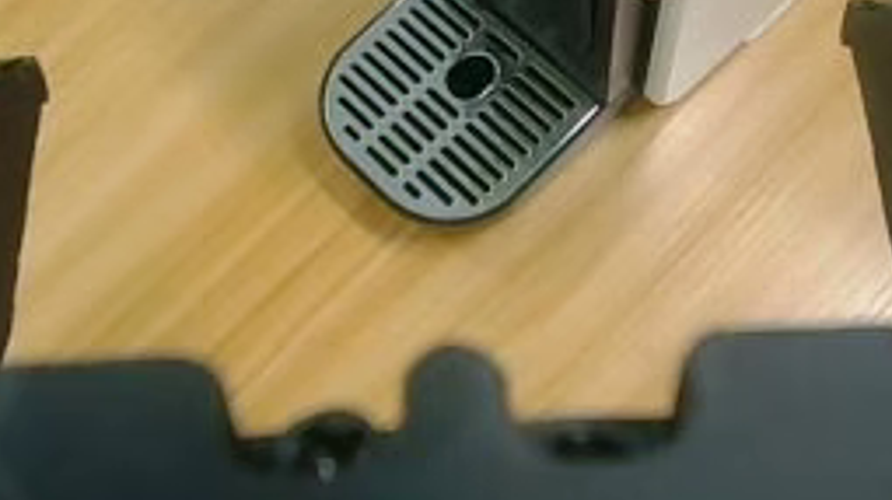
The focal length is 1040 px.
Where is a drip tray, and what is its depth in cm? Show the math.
Position in the image: (446, 110)
Edge pixels: (365, 32), (529, 185)
Apparent size = √((529 - 365)² + (185 - 32)²) = 224 px
True size ≈ 8.2 cm
Distance from the camera = focal length × true size / apparent size = 1040 × 8.2 / 224 = 38.1 cm
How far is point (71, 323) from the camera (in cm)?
37.2
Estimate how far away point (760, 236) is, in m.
0.359
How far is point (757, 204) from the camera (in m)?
0.363
